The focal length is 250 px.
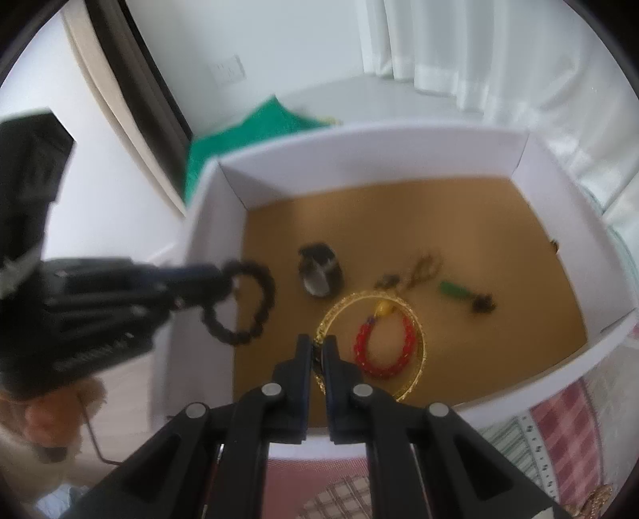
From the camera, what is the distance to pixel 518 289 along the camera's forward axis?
0.701 feet

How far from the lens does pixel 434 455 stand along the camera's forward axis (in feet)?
0.17

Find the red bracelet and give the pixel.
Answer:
(383, 347)

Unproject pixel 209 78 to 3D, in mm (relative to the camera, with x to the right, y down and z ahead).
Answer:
(-324, -603, 514)

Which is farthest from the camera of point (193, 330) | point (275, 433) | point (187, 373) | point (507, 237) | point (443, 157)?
point (443, 157)

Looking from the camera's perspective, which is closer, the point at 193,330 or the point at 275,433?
the point at 275,433

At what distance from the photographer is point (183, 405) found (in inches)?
5.98

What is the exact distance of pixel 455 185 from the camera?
0.30m

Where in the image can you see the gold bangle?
(415, 339)

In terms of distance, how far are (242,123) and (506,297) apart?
2.040ft

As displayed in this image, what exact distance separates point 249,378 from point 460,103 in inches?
29.11

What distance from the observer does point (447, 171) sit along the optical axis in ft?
0.99

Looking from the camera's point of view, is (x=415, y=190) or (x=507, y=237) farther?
(x=415, y=190)

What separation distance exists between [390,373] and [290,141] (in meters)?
0.28

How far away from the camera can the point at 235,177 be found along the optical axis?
0.30m

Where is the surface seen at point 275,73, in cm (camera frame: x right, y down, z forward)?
(-12.7, -64.7, 57.9)

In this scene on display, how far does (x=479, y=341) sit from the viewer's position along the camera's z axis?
0.661ft

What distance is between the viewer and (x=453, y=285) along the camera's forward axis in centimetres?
23.4

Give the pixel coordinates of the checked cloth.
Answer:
[559,419]
